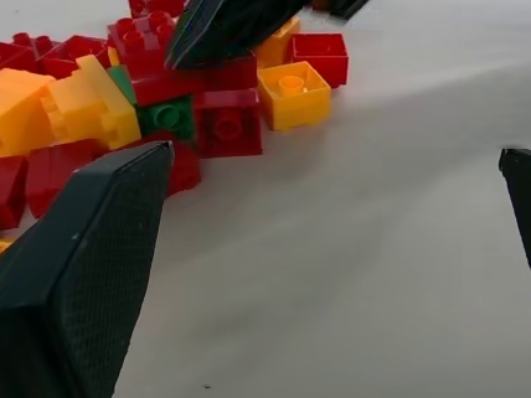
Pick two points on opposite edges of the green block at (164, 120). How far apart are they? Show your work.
Actual size ≈ 2.3 cm
Edge pixels: (141, 123), (191, 117)
Size in pixels = √((191 - 141)² + (123 - 117)²) = 50 px
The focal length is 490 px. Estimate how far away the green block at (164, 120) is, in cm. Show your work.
Depth = focal length × actual size / size in pixels = 490 × 2.3 / 50 = 22.5 cm
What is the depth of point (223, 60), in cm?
21.2
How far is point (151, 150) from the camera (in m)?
0.092
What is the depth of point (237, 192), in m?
0.216
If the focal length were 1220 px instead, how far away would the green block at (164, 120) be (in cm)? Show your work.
Depth = focal length × actual size / size in pixels = 1220 × 2.3 / 50 = 56.1 cm
